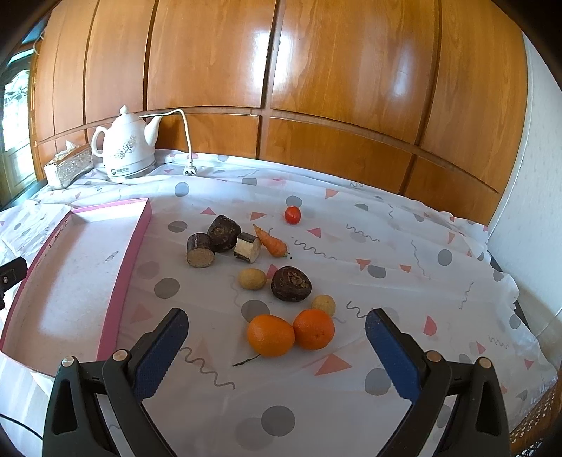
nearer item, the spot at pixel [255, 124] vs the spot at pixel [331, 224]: the spot at pixel [331, 224]
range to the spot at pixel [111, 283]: 204 millimetres
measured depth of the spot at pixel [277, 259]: 290 millimetres
